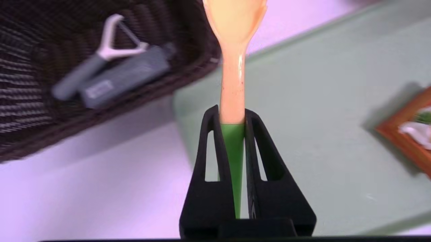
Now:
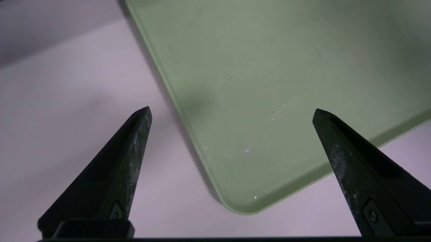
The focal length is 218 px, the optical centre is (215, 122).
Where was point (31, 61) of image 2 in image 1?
[119, 146]
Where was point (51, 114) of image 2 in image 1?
[124, 179]
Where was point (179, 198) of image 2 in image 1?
out of view
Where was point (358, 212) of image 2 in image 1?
on the gripper
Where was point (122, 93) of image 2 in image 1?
[166, 169]
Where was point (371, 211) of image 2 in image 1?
on the gripper
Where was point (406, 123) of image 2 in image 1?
[420, 220]
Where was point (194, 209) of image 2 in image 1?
out of view
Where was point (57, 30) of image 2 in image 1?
[134, 128]
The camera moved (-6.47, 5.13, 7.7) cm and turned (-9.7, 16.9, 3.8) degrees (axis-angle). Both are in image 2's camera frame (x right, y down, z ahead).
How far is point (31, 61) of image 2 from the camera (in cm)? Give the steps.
Match in image 1: (119, 146)
Lens distortion: small
Corrected for the turn = (119, 146) rotated by (9.7, -16.9, -3.8) degrees = (30, 120)
Disparity in y = 120 - 61 = 59 px
Pixels from centre = 120 - 122 = -2 px
Depth = (focal length · move down - pixels from centre · move ahead) / disparity = (218 · 5.13 - (-2) · 7.7) / 59 = (1118.34 - (-15.4)) / 59 = 1133.74 / 59 = 19.2 cm
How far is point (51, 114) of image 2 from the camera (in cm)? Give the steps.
Match in image 1: (124, 179)
Lens distortion: small
Corrected for the turn = (124, 179) rotated by (9.7, -16.9, -3.8) degrees = (44, 157)
Disparity in y = 157 - 114 = 43 px
Pixels from centre = 157 - 122 = 35 px
Depth = (focal length · move down - pixels from centre · move ahead) / disparity = (218 · 5.13 - 35 · 7.7) / 43 = (1118.34 - 269.5) / 43 = 848.84 / 43 = 19.7 cm
